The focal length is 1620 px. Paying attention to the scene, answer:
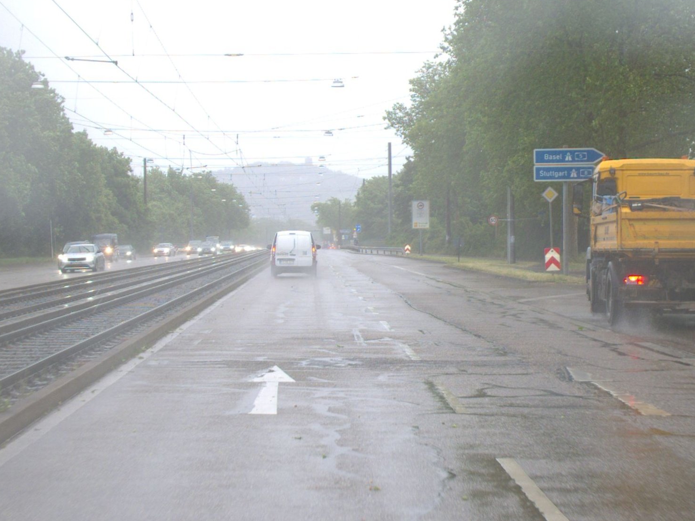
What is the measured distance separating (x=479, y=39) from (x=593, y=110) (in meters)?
6.50

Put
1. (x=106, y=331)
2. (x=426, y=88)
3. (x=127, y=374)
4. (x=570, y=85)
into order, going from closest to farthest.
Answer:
1. (x=127, y=374)
2. (x=106, y=331)
3. (x=426, y=88)
4. (x=570, y=85)

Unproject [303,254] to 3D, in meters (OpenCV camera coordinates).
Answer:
(-1.65, -0.20, 60.13)

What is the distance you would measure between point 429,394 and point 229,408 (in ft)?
7.16

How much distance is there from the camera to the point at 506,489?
999 cm

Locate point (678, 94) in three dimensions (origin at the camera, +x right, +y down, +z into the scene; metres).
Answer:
(13.51, -6.75, 65.89)

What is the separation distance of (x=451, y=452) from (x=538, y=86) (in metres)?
57.5

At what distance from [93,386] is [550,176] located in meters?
42.8

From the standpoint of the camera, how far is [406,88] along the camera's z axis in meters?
57.5

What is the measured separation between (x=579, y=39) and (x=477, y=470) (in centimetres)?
5883

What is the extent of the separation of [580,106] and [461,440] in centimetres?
5483

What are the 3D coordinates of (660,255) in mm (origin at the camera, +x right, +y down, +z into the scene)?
(5020, -79, 25937)

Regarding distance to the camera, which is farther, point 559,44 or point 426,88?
point 559,44

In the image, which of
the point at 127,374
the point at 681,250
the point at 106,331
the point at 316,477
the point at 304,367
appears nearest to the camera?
the point at 316,477

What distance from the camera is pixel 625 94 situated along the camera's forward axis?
6101 cm

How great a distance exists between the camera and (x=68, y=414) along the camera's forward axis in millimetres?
13993

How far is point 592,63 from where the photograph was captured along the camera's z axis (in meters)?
64.6

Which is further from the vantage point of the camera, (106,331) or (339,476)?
(106,331)

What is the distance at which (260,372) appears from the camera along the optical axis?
18.1m

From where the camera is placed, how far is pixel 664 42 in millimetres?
66485

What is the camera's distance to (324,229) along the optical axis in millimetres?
60439

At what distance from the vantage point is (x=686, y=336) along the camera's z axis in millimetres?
24813

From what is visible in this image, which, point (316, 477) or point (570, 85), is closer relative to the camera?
point (316, 477)
